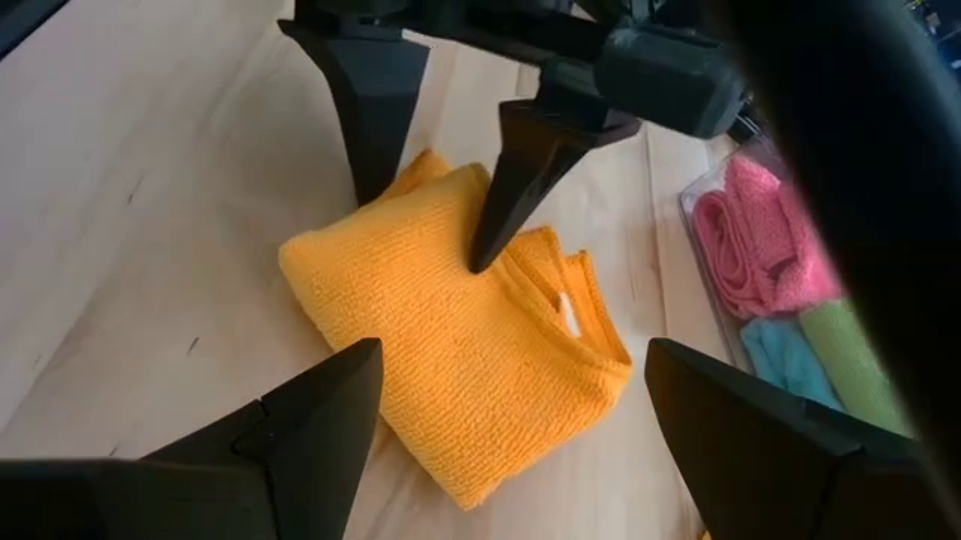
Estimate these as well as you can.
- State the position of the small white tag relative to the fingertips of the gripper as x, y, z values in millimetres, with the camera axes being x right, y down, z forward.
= (29, -7, 106)
